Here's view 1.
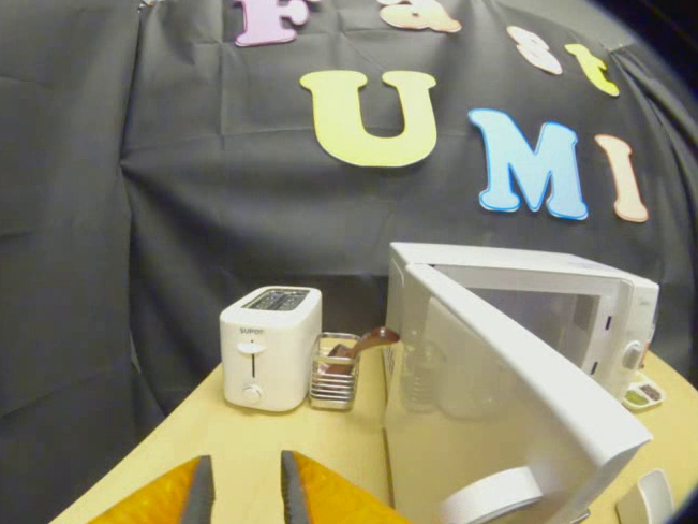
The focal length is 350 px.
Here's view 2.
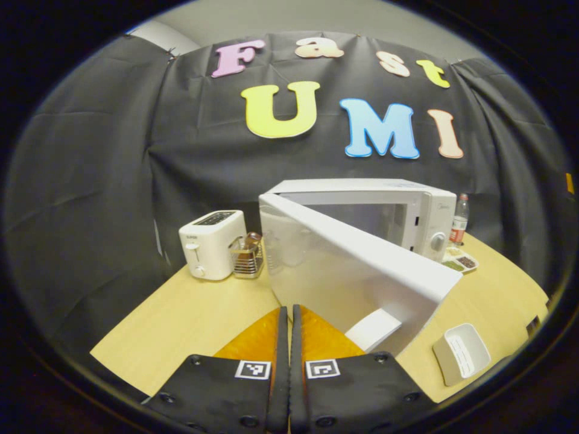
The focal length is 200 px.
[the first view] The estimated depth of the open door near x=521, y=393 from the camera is 14 cm.
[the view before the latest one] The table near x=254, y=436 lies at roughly 42 cm from the camera.
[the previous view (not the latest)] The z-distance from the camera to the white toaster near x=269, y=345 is 47 cm.
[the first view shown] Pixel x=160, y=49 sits 75 cm from the camera.
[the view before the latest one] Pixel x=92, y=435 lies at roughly 54 cm from the camera.
